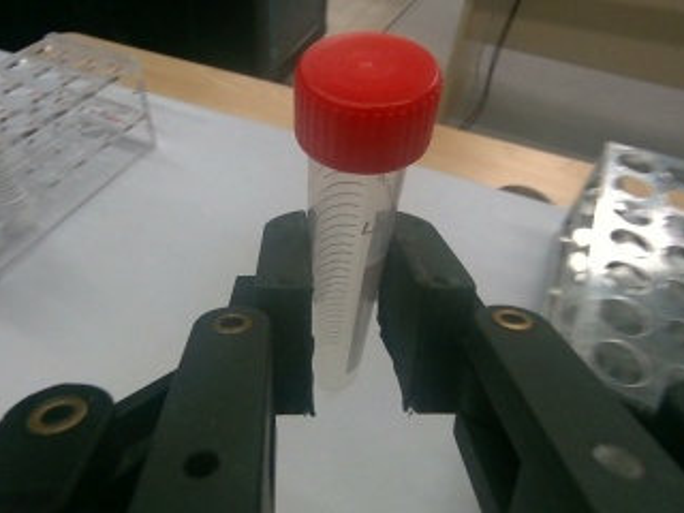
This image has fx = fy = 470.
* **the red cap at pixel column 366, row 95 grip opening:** 2 centimetres
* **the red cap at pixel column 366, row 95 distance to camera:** 6 centimetres
